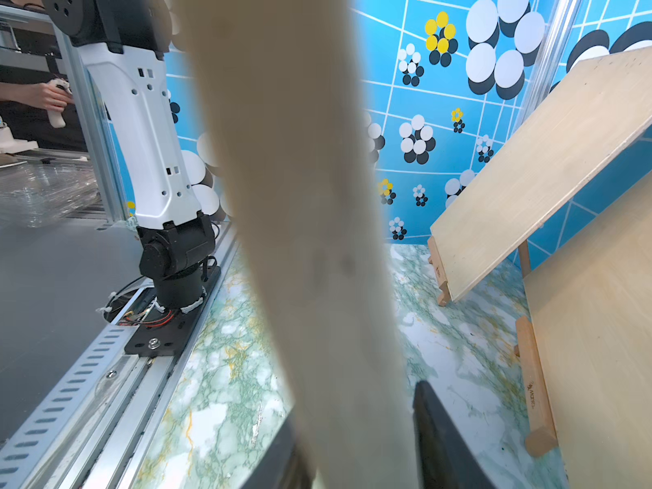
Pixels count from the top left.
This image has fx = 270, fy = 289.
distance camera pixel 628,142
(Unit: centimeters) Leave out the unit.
30.2
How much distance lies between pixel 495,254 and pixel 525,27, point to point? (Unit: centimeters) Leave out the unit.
54.8
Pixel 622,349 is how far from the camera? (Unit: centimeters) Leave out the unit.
25.9
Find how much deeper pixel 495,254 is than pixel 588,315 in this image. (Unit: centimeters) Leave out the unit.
8.1
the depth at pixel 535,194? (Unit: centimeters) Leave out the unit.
39.6
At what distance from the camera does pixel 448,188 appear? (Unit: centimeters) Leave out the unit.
71.6
